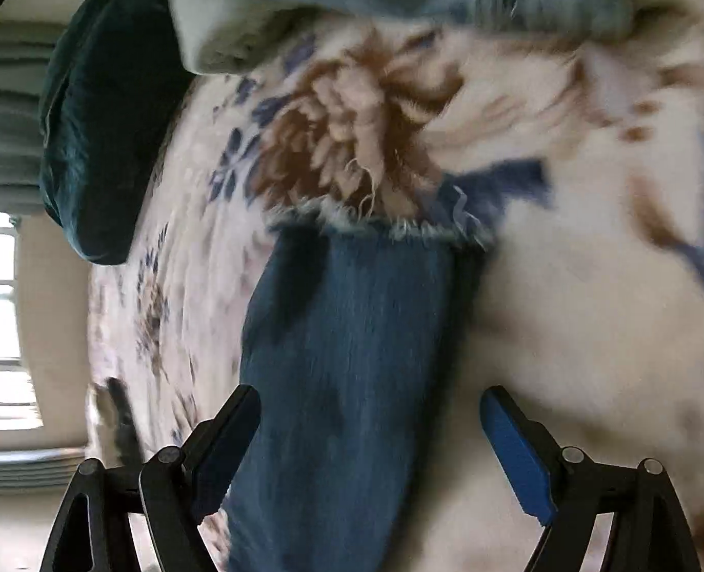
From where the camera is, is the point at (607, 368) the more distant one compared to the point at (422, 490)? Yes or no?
No

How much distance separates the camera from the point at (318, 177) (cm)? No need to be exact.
18 cm

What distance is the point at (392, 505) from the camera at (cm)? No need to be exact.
12 cm

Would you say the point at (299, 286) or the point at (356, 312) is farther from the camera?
The point at (299, 286)

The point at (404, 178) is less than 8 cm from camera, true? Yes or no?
No

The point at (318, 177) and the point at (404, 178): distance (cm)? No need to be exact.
6 cm

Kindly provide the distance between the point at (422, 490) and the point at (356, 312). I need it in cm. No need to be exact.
9 cm

